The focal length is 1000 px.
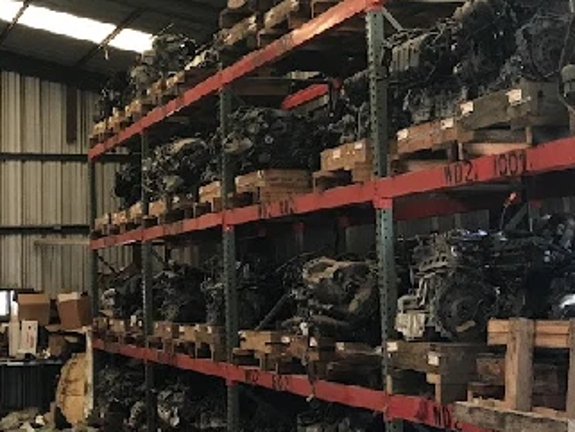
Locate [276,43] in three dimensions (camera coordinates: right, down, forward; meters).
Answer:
(-0.08, -1.33, 7.73)

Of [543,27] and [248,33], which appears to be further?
[248,33]

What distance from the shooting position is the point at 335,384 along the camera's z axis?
689 centimetres

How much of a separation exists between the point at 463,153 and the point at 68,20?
10.1 meters

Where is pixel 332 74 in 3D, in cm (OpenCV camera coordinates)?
(39, -125, 891)

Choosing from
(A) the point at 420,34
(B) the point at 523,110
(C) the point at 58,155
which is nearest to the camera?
(B) the point at 523,110

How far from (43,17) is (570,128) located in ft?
36.1

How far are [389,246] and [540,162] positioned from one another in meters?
1.67

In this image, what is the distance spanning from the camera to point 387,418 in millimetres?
6281

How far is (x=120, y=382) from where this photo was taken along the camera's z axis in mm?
12377

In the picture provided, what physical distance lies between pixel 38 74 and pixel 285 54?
1015 centimetres

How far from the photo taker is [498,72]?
5.54m

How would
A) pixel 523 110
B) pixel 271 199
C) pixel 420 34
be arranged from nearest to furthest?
pixel 523 110
pixel 420 34
pixel 271 199

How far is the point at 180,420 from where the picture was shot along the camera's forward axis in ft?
33.9

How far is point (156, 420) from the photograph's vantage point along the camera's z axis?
11.2m

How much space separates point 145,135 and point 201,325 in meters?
2.97

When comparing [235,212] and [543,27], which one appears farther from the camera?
[235,212]

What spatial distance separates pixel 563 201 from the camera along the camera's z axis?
7.32 metres

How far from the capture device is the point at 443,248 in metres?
5.83

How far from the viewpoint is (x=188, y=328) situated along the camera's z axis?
31.1 ft

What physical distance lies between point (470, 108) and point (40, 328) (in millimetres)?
11023

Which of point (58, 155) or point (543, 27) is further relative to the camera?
point (58, 155)

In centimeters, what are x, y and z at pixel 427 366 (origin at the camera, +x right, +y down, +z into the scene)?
(73, 80, 556)
